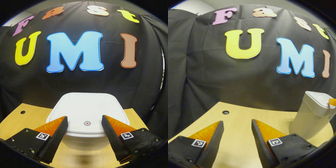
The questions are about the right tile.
As far as I can tell, pixel (178, 50) is 50.4 centimeters from the camera.
In the real scene, pixel (250, 54) and pixel (181, 129) are separated by 129.2 centimeters, point to point.
Of pixel (245, 107) and pixel (281, 84), the shallower in depth is pixel (281, 84).
